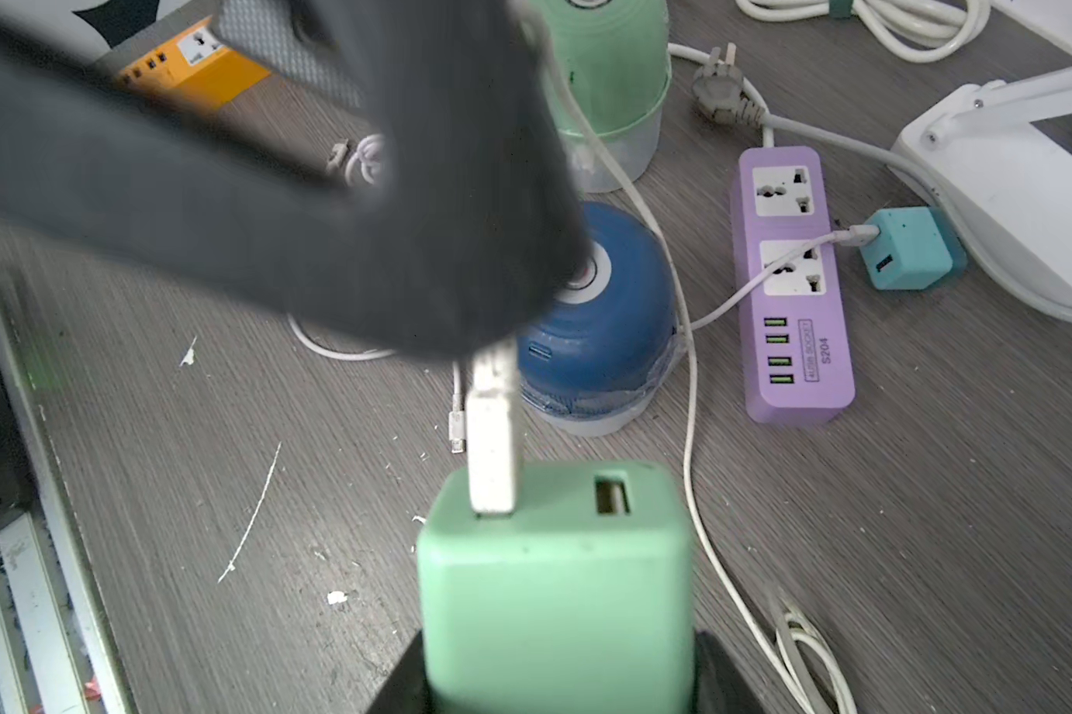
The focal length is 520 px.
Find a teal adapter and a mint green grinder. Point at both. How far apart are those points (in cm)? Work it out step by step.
Teal adapter: at (906, 248), depth ≈ 29.0 cm
Mint green grinder: at (599, 43), depth ≈ 26.6 cm
Gap across the image ≈ 19.5 cm
Depth gap = 29.0 - 26.6 = 2.4 cm
Total distance = √(gap across the image² + depth gap²) = √(19.5² + 2.4²) = 19.6 cm
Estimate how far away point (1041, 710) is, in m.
0.241
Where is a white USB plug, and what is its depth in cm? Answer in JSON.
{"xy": [489, 439], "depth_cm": 7.3}
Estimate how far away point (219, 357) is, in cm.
35.9
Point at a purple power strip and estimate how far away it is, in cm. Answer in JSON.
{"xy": [797, 291], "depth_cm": 29.2}
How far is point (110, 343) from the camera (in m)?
0.373
